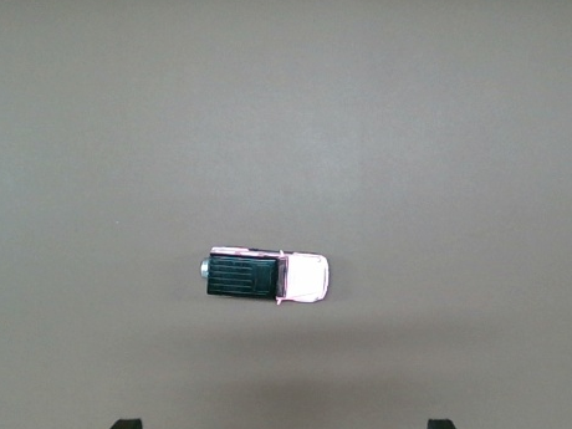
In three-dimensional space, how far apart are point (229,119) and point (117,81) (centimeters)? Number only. 13.1
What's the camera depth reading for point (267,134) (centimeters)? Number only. 53.5
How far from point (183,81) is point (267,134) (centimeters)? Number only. 10.9
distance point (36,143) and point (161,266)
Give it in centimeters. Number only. 19.4
